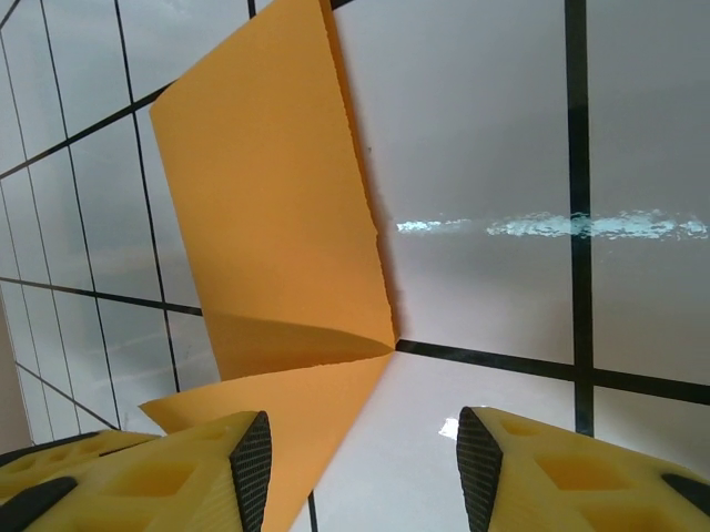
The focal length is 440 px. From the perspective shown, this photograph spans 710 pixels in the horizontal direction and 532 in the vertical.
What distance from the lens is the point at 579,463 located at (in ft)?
0.231

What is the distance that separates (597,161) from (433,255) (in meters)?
0.045

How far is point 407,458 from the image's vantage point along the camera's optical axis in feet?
0.448

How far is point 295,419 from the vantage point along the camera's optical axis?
156 mm

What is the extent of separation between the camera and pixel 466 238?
0.111m

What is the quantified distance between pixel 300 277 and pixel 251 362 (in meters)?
0.052

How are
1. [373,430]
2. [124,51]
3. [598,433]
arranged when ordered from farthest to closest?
[124,51], [373,430], [598,433]

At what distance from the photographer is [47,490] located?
62 millimetres

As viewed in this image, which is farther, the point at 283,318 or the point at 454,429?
the point at 283,318

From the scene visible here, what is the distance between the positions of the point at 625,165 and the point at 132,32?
21.5cm

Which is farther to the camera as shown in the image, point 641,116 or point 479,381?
point 479,381

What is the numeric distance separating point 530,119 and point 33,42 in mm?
337

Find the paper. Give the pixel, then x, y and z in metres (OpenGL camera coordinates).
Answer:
(266, 222), at (-0.032, 0.018, -0.160)

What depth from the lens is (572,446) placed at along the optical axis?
0.071 meters

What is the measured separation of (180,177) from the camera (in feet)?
0.639

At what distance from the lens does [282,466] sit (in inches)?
6.56

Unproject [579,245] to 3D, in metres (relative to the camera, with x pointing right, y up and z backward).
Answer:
(0.048, 0.005, -0.094)

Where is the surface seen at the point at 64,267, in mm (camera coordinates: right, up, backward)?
(-219, 2, -328)
